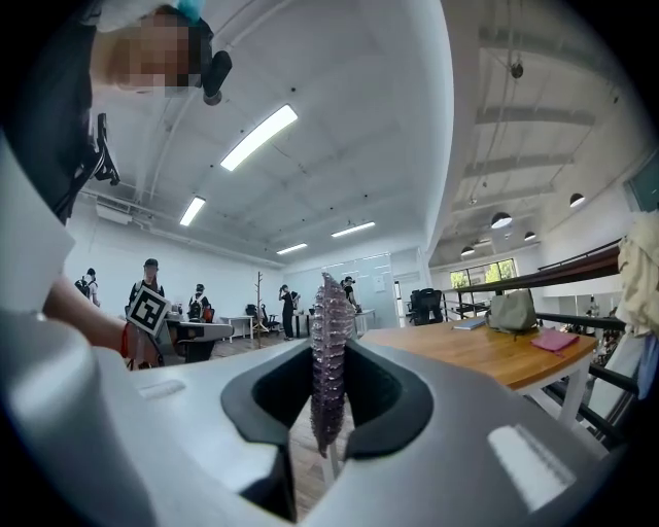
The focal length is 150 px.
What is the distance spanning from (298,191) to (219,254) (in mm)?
3255

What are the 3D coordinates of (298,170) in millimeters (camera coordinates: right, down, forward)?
(-681, -2050, 3058)

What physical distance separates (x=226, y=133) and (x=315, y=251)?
450.6cm

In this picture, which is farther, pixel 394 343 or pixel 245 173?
pixel 245 173

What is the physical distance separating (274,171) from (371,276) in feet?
12.798

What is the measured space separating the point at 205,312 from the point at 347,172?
15.609 feet

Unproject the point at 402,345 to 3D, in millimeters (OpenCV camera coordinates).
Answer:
(396, 442, 745)

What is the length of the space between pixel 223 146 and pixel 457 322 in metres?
3.980

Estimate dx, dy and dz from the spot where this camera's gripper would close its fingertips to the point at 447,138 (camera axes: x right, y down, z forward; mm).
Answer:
(1046, -1162, 836)

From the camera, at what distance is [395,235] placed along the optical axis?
15.213 feet

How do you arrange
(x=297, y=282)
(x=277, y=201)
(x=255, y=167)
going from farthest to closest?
(x=297, y=282) → (x=277, y=201) → (x=255, y=167)

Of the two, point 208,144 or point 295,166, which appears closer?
point 208,144

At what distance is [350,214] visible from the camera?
465.3cm

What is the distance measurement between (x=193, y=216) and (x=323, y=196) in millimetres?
3120

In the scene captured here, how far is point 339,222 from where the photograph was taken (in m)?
5.149

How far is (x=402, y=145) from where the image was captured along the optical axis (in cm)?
248.3

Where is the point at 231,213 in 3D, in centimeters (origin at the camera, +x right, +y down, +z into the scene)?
(-294.1, -152.0, 409.3)

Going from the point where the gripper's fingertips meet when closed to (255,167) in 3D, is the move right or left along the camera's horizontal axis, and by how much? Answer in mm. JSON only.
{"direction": "left", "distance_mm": 1530}

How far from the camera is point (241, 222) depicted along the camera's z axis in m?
4.570

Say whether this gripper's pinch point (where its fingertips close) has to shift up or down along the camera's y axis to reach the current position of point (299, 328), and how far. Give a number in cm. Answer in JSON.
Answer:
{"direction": "down", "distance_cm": 209.5}

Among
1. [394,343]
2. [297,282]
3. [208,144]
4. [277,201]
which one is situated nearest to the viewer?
[394,343]

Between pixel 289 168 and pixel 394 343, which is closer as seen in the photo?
pixel 394 343

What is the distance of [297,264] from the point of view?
6085 mm

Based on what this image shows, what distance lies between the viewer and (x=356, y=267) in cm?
503.7

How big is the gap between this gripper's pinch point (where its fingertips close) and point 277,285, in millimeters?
6421

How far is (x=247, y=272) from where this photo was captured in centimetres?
519.6

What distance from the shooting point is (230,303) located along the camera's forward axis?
4.430 metres
